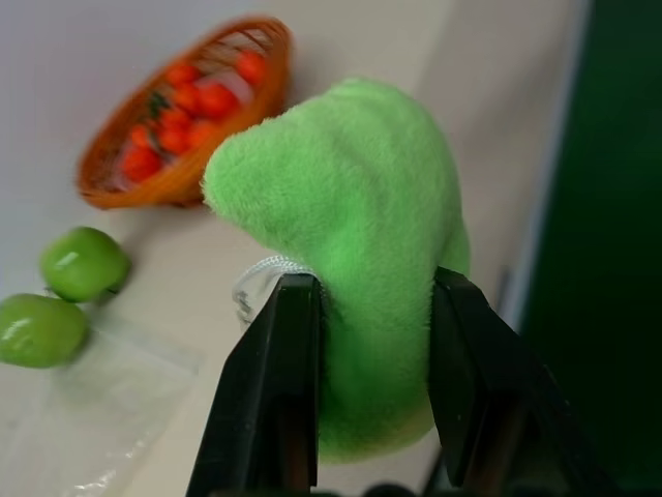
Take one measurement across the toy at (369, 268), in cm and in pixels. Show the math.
True size ≈ 7.3 cm
Endpoints: (296, 106), (428, 400)
Apparent size = √((428 - 296)² + (400 - 106)²) = 322 px
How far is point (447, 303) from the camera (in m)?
0.077
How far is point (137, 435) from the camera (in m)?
0.317
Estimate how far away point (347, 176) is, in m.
0.083
